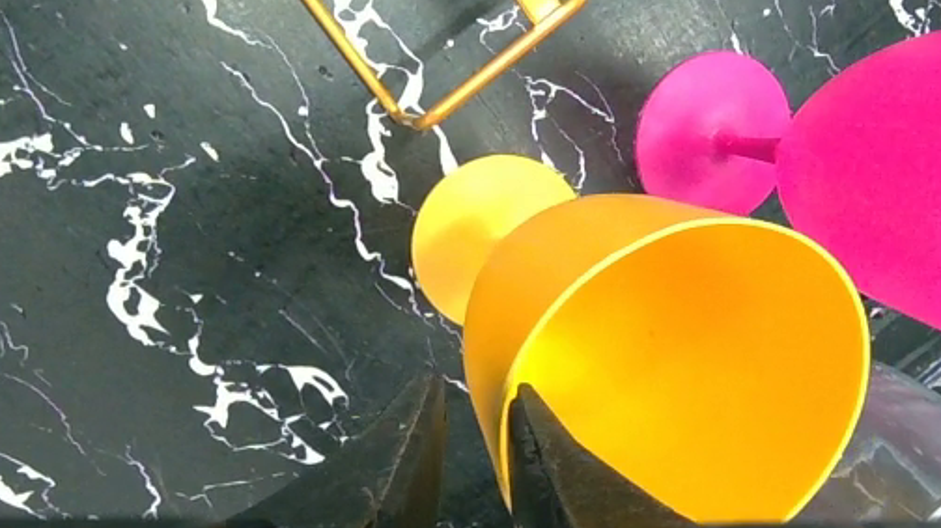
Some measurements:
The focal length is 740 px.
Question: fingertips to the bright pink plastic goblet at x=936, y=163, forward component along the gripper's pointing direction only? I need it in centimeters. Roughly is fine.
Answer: 4 centimeters

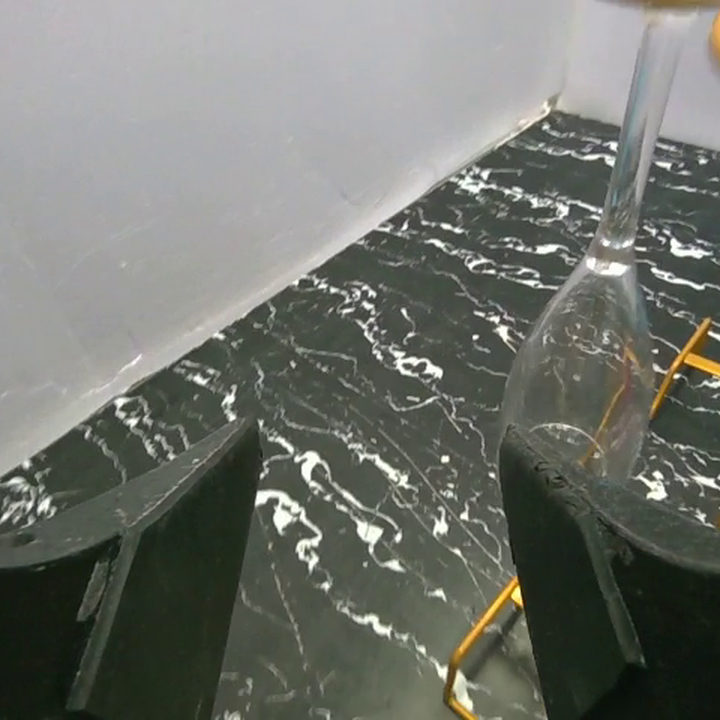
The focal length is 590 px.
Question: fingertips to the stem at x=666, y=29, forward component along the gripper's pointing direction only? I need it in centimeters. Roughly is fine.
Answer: 4 centimeters

